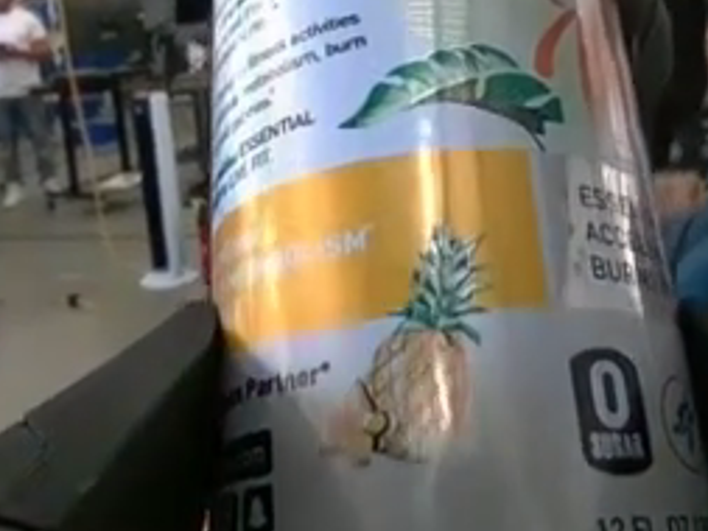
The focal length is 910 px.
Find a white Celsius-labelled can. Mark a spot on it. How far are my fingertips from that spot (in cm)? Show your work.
Where the fingertips would meet: pixel (454, 351), depth ≈ 11.0 cm
White Celsius-labelled can: pixel (465, 518), depth ≈ 7.8 cm
Ahead = object depth − fingertip depth = 7.8 − 11.0 = -3.2 cm
Right of the fingertips ≈ -0.2 cm
Down from the fingertips ≈ 0.9 cm
Distance = √(ahead² + right² + down²) = √((-3.2)² + (-0.2)² + 0.9²) = 3.3 cm
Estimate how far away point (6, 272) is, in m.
4.582
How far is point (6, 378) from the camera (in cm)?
322.5
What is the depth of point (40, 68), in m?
4.946
